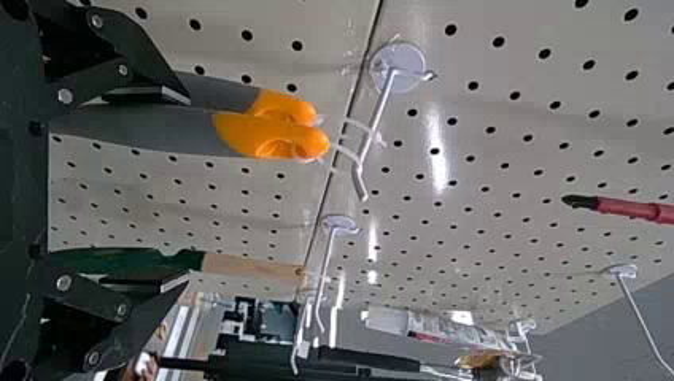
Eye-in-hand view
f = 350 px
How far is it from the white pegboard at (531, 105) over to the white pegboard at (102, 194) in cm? approx. 36.1cm
